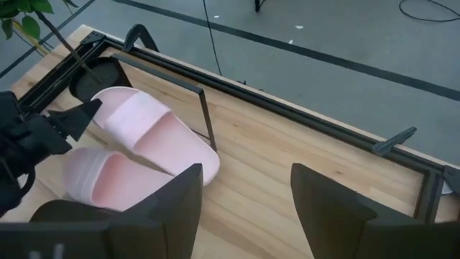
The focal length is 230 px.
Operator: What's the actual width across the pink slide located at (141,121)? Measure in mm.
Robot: 96 millimeters
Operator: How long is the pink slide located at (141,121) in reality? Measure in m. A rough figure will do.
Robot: 0.25 meters
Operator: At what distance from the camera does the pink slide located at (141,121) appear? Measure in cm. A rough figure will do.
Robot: 41 centimeters
